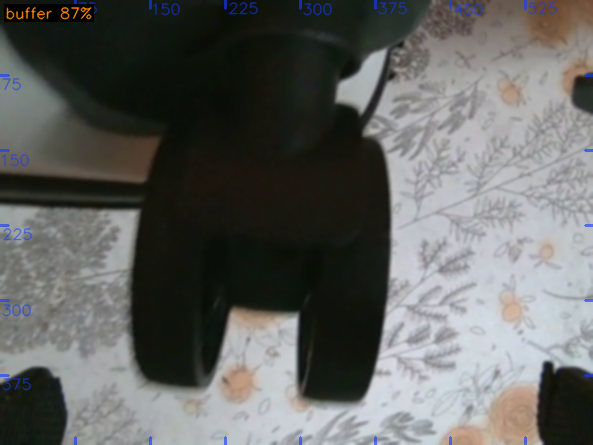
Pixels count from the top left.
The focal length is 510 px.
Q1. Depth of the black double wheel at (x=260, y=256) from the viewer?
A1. 9.7 cm

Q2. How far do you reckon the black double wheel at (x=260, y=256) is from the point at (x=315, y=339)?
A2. 2.0 cm

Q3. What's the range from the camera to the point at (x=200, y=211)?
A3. 7.9 cm

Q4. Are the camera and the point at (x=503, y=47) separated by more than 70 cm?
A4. No

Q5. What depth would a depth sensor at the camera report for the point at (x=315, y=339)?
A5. 8.7 cm

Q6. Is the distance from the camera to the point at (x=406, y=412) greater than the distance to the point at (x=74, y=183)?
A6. Yes

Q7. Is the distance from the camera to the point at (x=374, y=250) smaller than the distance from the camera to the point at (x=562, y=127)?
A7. Yes

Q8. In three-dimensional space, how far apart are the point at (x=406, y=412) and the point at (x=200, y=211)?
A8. 26.7 cm

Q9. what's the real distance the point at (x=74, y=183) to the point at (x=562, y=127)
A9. 28.4 cm

